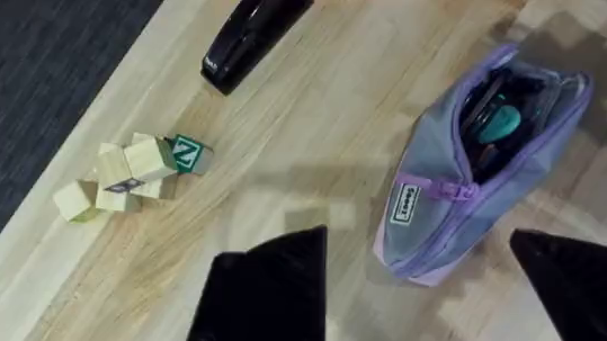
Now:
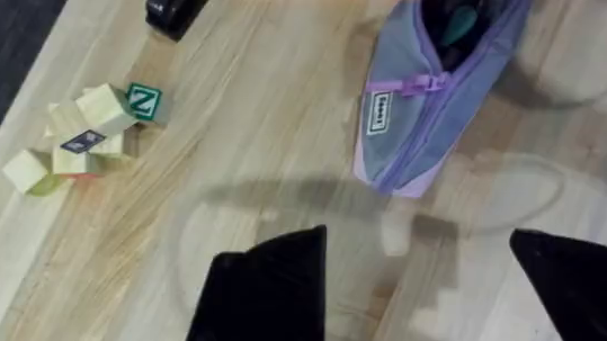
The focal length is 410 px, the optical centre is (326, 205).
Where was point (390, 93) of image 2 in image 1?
[418, 188]
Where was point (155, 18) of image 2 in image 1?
[209, 74]
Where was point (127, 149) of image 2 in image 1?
[165, 193]
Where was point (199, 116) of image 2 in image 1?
[236, 169]
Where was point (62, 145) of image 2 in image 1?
[105, 188]
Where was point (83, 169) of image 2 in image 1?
[122, 208]
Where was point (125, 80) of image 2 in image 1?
[173, 126]
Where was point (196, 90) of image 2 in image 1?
[237, 144]
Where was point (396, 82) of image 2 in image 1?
[425, 180]
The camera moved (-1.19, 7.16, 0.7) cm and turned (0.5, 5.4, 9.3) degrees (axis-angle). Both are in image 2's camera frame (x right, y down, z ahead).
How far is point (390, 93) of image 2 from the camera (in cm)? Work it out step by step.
In image 1: (418, 188)
Lens distortion: small
With the camera's turn undone = (418, 188) rotated by (-0.5, -5.4, -9.3) degrees = (375, 181)
Parallax in y = 181 - 93 = 88 px
Pixels from centre = 181 - 205 = -24 px
Depth = (focal length × move down - pixels from centre × move ahead) / parallax = (410 × 7.16 - (-24) × 0.7) / 88 = (2935.6 - (-16.8)) / 88 = 2952.4 / 88 = 33.6 cm
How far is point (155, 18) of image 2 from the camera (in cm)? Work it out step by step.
In image 1: (209, 74)
Lens distortion: small
With the camera's turn undone = (209, 74) rotated by (-0.5, -5.4, -9.3) degrees = (146, 98)
Parallax in y = 98 - 18 = 80 px
Pixels from centre = 98 - 205 = -107 px
Depth = (focal length × move down - pixels from centre × move ahead) / parallax = (410 × 7.16 - (-107) × 0.7) / 80 = (2935.6 - (-74.9)) / 80 = 3010.5 / 80 = 37.6 cm
